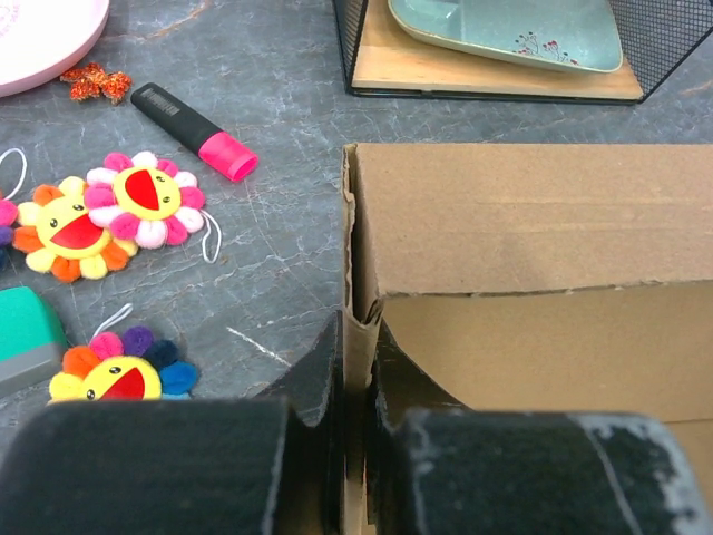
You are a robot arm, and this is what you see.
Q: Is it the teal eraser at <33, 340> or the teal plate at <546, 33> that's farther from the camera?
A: The teal plate is the more distant one.
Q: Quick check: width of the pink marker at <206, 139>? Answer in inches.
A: About 1.0 inches, judging by the image.
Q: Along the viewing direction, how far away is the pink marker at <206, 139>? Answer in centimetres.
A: About 30.5 centimetres.
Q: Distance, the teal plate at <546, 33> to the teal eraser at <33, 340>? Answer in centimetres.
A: approx 47.0 centimetres
